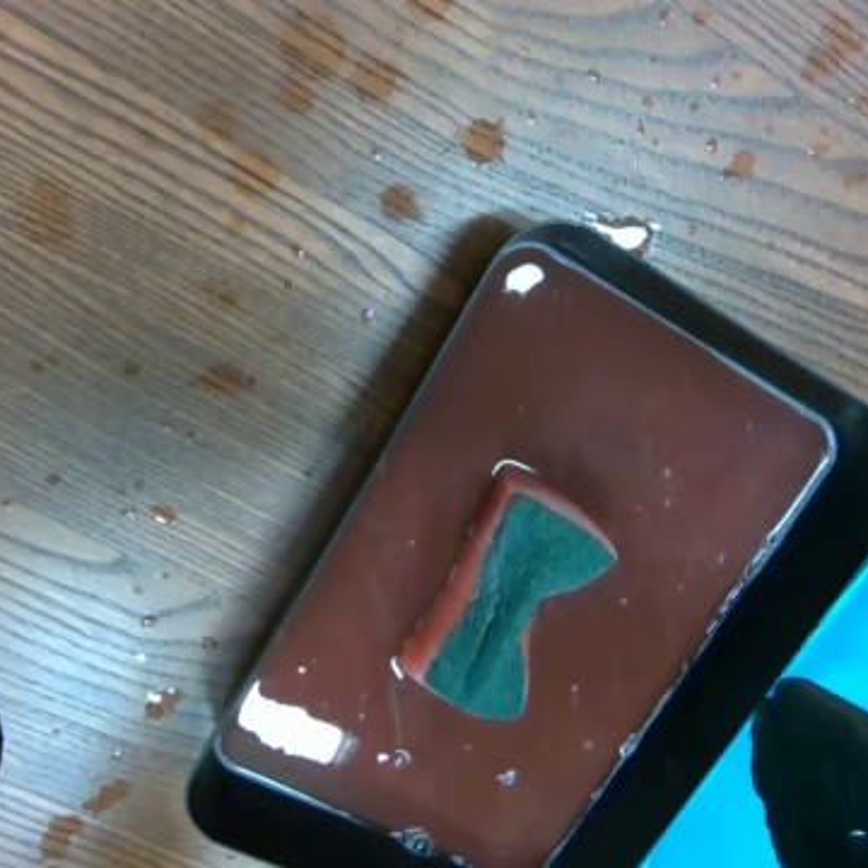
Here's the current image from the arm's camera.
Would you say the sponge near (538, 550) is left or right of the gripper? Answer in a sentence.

The lateral correction needed for the sponge near (538, 550) is to the right.

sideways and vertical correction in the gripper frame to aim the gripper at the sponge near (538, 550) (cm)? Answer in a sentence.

In the gripper frame, pointing the fingers straight at the sponge near (538, 550) calls for a shift of 6.5 centimeters right and 11.0 centimeters down.

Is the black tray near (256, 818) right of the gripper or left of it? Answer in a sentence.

Relative to my fingers, the black tray near (256, 818) is on my left.

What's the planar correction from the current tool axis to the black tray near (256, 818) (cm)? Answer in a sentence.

The in-plane displacement from the gripper axis to the black tray near (256, 818) amounts to 5.2 centimeters left and 21.8 centimeters down.

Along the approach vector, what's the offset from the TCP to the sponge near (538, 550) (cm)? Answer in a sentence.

In the gripper's forward direction, the gap from the tips to the sponge near (538, 550) measures 19.5 centimeters.

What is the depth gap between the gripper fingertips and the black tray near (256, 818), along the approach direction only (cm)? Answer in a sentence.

The black tray near (256, 818) lies ahead of the gripper tips, along the gripper axis, by 15.4 centimeters.

